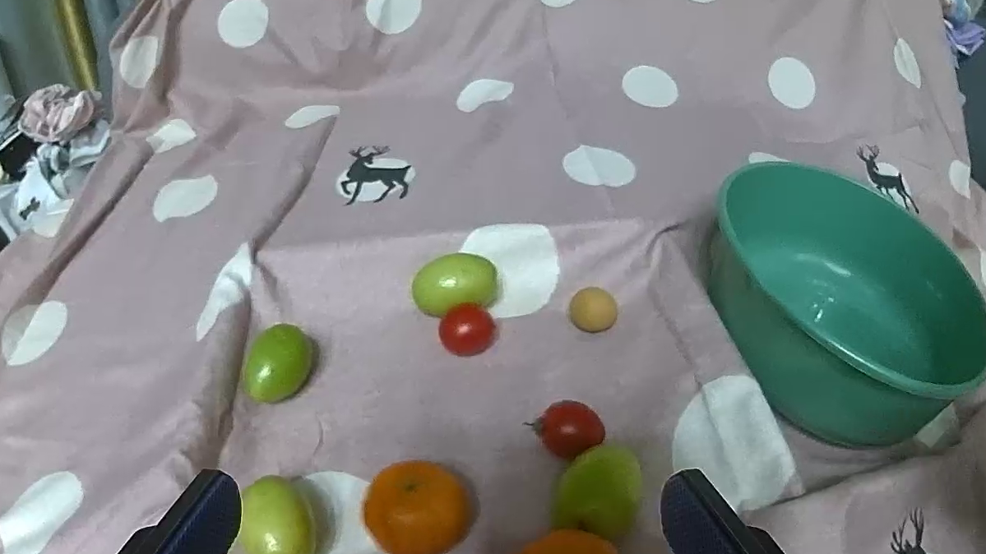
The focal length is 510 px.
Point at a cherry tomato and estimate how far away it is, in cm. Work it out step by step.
Pixel: (468, 330)
Endpoints: (439, 329), (495, 329)
Size in the image = 495 - 439 = 56 px
Physical size ~ 3.1 cm
Depth = focal length * physical size / size in the image = 510 * 3.1 / 56 = 28.2 cm
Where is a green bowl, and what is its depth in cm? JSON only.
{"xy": [857, 318], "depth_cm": 28.4}
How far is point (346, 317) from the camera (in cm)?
31.0
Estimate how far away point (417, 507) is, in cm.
18.8
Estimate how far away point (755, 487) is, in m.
0.195
